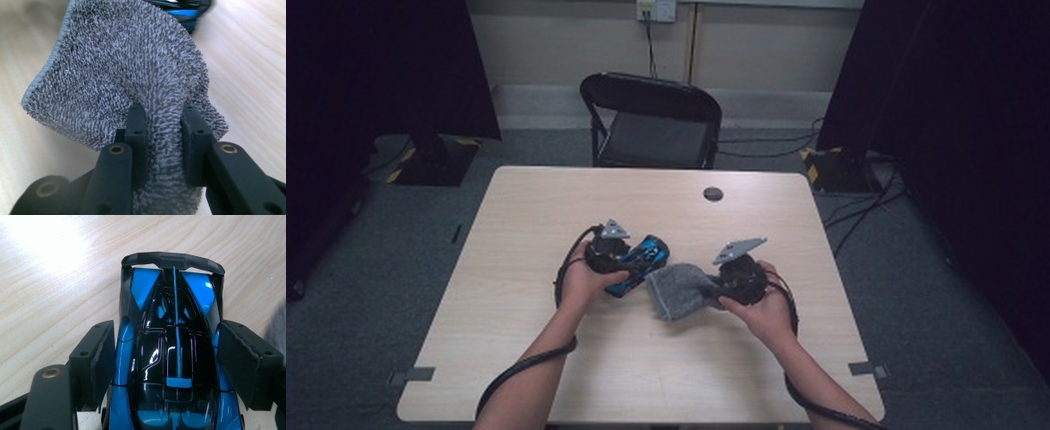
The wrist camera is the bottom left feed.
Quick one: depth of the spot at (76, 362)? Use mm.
About 67mm.

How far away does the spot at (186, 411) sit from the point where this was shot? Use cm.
The spot at (186, 411) sits about 7.6cm away.

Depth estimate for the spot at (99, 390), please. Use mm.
The camera is 72mm from the spot at (99, 390).

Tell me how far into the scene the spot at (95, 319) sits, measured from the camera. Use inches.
Roughly 5.6in.

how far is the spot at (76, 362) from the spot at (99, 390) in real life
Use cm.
1.4cm or so.

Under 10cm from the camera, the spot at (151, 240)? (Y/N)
N

